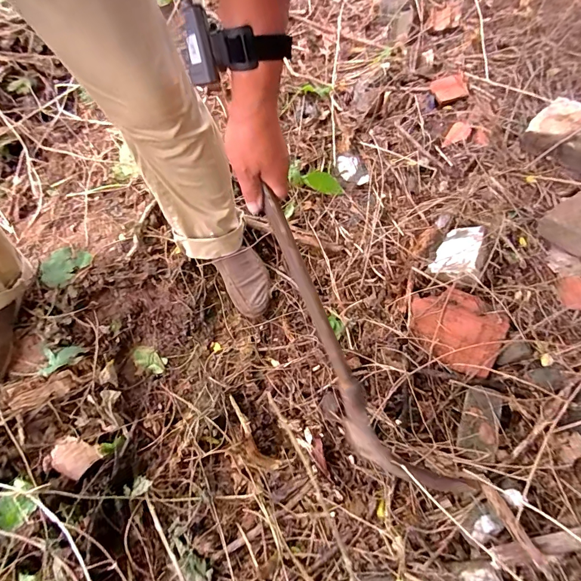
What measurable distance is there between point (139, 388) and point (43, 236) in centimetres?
42.1

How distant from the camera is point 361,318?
778 mm

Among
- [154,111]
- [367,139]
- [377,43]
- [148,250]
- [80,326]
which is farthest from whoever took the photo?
[377,43]

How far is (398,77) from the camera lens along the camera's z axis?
1.045 meters

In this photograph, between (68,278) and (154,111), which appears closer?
(154,111)

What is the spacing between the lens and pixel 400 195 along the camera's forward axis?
89.3 centimetres

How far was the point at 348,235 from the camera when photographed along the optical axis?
0.879 meters

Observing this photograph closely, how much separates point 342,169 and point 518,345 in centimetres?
57.4

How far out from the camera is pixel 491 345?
64.2 centimetres

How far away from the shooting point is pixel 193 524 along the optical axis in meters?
0.638

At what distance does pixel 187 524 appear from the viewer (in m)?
0.628

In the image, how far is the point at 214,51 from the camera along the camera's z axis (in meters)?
0.383

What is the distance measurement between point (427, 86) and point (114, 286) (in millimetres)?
939

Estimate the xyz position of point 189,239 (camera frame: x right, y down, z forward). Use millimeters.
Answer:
(-202, -103, 745)

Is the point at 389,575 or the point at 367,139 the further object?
the point at 367,139

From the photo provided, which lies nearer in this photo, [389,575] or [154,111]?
[154,111]

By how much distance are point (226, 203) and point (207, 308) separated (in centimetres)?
24.7

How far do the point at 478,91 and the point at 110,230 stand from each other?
97.0 cm

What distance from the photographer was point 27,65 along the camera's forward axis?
3.345 ft

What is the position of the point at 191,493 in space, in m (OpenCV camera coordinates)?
(-0.174, 0.359, 0.654)

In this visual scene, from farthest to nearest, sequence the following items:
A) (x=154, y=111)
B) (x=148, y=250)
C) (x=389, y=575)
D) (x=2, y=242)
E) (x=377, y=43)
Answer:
(x=377, y=43) → (x=148, y=250) → (x=2, y=242) → (x=389, y=575) → (x=154, y=111)

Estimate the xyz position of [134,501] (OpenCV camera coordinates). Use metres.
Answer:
(-0.271, 0.366, 0.642)

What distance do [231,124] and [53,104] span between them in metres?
0.855
